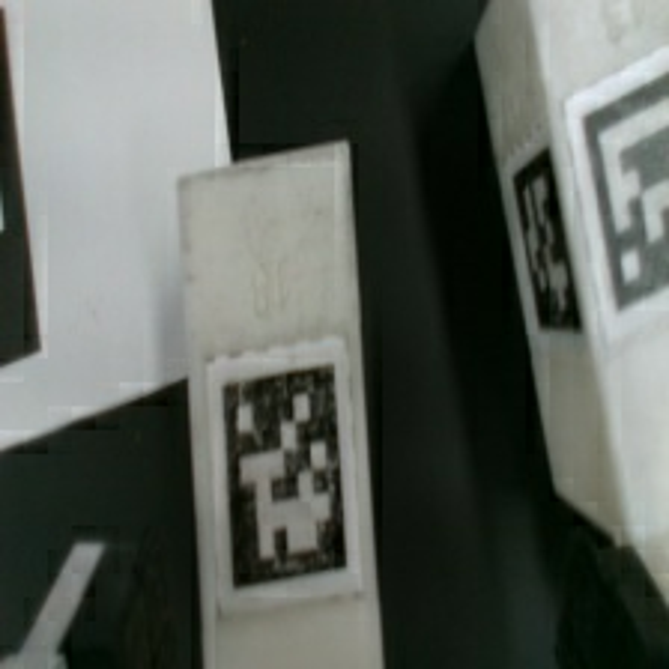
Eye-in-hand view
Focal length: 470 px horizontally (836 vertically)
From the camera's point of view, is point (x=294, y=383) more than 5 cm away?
yes
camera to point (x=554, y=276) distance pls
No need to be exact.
I'd estimate 9 cm.
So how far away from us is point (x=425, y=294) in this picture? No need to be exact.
Its depth is about 11 cm.
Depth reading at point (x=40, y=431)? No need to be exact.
Around 11 cm.
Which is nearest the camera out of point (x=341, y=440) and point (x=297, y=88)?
Closer: point (x=341, y=440)
